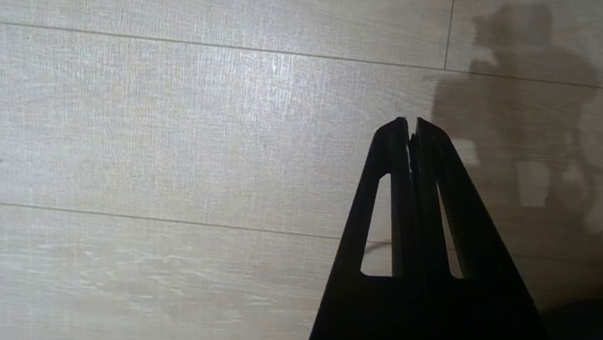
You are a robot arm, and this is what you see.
Q: Camera-to-surface at column 244, row 181 range (inches)?
A: 20.9 inches
Q: Camera-to-surface at column 268, row 250 range (inches)?
A: 21.5 inches
Q: Camera-to-surface at column 291, row 302 range (inches)?
A: 22.0 inches
Q: Camera-to-surface at column 128, row 28 range (inches)?
A: 20.1 inches
Q: Camera-to-surface at column 39, row 1 range (inches)?
A: 20.3 inches
Q: Camera-to-surface at column 61, row 75 range (inches)?
A: 20.9 inches
Q: The surface at column 107, row 135: more than 40 inches from the lens or not?
A: nope
